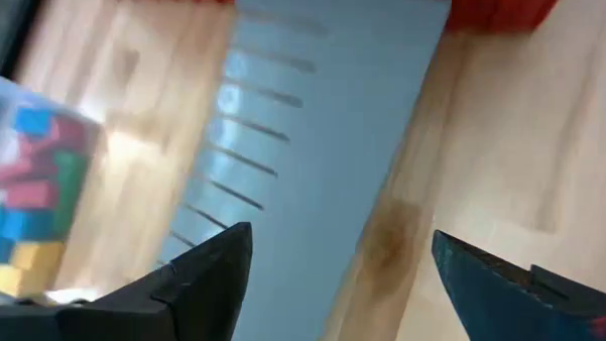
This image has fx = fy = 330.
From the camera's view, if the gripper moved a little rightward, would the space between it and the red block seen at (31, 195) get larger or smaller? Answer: larger
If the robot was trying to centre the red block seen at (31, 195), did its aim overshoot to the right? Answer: yes
